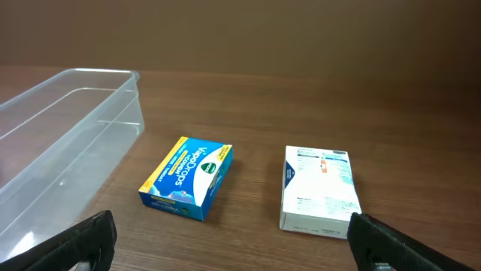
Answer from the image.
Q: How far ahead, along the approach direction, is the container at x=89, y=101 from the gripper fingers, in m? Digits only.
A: 0.328
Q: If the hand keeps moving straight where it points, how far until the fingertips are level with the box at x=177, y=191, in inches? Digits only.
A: 6.1
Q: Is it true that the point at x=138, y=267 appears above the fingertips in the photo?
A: No.
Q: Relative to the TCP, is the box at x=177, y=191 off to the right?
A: No.
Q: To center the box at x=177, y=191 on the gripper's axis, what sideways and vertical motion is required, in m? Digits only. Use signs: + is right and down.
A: [-0.071, 0.105]
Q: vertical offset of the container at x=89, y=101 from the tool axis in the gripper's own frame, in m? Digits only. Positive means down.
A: 0.049
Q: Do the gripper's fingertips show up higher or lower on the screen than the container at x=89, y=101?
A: Lower.
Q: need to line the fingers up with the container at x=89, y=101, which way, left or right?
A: left
